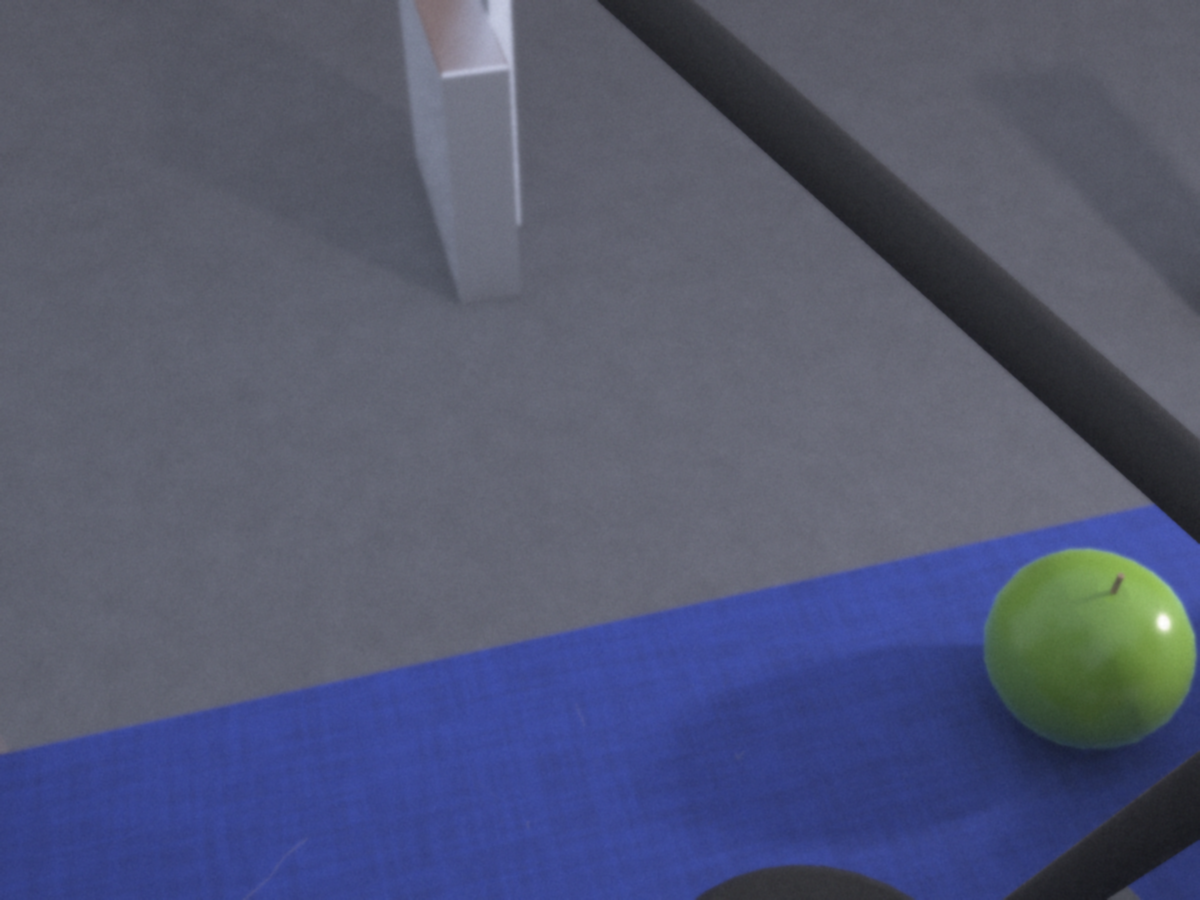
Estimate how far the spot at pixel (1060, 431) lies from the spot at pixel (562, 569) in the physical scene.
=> Around 0.78 metres, point to point.
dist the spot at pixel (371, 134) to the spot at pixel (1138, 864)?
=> 2.38 metres or so.
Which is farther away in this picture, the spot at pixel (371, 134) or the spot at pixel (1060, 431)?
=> The spot at pixel (371, 134) lies farther out.
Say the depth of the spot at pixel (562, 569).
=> Approximately 1.76 metres.
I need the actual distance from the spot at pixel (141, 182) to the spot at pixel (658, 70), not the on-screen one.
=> Around 1.02 metres, point to point.
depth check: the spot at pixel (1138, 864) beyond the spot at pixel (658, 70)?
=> No.
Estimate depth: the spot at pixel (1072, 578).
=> 0.50 metres from the camera.
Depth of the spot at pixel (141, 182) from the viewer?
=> Estimated at 2.36 metres.
